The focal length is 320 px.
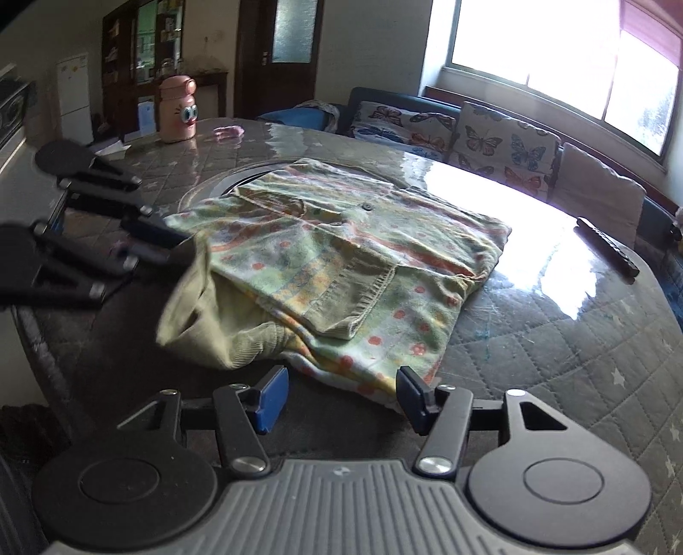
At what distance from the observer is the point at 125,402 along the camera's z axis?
0.155 metres

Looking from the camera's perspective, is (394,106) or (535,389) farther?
(394,106)

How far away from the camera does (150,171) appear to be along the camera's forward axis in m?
0.435

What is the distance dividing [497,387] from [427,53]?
2191 millimetres

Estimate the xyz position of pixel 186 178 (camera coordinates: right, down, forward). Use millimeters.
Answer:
(-233, -177, 415)

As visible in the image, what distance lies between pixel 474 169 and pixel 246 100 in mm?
2122

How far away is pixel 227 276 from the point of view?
8.67 inches

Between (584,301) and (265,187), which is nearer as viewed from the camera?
(584,301)

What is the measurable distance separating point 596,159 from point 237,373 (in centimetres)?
198.3

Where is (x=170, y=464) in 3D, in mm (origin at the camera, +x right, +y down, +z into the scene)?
(-34, 34, 50)

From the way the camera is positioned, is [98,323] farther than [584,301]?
No

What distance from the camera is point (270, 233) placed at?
280 millimetres

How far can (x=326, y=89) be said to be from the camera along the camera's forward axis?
6.418 ft

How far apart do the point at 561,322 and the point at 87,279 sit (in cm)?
37.6

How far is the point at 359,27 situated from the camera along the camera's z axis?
1585 mm

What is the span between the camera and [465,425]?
7.3cm

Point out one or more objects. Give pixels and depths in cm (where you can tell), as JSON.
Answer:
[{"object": "garment", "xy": [341, 255], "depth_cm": 26.8}, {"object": "dark circular inset", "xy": [205, 192]}, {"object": "black remote control", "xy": [605, 243], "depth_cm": 41.5}, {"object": "corduroy pocket", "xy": [354, 294], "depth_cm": 23.9}, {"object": "round grey quilted table", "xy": [555, 341], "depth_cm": 23.5}, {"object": "pink cartoon-eyed bottle", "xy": [177, 109], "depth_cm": 52.8}]

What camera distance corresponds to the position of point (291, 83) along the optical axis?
2.263 metres
